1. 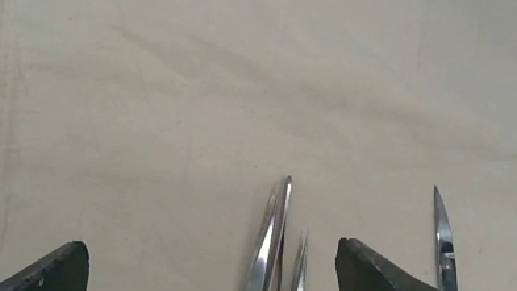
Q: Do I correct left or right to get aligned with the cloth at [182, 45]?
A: left
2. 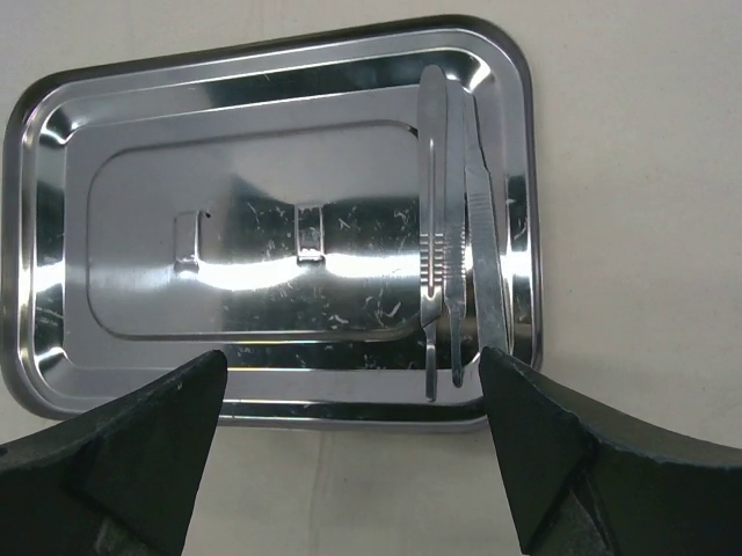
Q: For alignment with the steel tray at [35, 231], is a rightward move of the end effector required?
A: no
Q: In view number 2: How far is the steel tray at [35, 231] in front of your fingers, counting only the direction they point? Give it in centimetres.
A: 8.7
